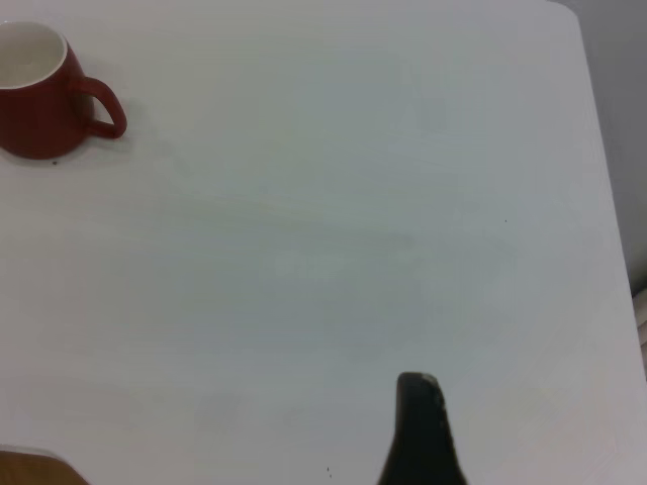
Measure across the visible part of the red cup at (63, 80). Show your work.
Actual span ≈ 10.4 cm
Opposite edges: (63, 37), (63, 154)
Span in the image = 154 - 37 = 117 px
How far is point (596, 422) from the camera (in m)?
0.482
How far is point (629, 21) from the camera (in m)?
0.707
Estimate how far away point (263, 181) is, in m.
0.565
